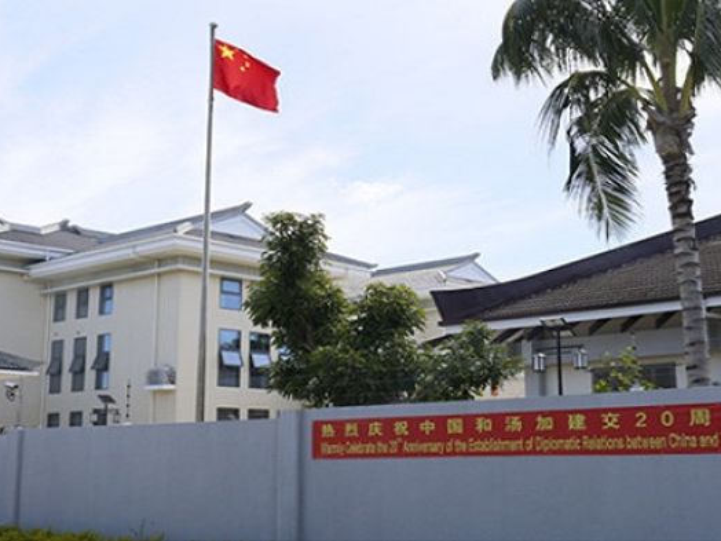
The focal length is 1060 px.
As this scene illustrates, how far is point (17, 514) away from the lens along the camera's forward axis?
15979mm

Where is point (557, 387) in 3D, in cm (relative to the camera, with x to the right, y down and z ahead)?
(356, 211, 1912)

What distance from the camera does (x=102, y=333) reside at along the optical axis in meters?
38.8

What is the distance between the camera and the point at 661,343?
59.9 ft

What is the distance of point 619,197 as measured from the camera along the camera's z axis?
1459 cm

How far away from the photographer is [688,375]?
12.7 meters

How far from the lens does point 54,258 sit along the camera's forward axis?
41359 millimetres

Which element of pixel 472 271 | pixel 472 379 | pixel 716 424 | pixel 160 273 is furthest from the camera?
pixel 472 271

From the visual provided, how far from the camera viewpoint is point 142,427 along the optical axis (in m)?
14.4

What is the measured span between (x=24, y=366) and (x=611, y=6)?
18.7 meters

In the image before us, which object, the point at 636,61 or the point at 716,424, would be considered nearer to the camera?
the point at 716,424

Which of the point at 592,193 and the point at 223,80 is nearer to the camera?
the point at 592,193

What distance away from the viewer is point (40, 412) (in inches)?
1587

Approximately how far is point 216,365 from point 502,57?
2488 centimetres

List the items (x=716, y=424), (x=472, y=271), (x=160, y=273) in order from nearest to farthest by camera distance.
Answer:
(x=716, y=424)
(x=160, y=273)
(x=472, y=271)

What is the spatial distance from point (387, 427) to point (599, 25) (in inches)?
237

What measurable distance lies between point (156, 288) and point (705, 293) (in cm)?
2441

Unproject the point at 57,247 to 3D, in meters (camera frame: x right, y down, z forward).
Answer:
(-12.25, -0.94, 42.99)

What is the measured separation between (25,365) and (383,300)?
10.9 m

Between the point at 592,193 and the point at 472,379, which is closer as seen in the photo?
the point at 592,193

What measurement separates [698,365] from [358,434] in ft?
13.5

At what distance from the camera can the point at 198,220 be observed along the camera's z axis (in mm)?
41761

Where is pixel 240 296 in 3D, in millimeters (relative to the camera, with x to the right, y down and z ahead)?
(-4361, 947, 38529)
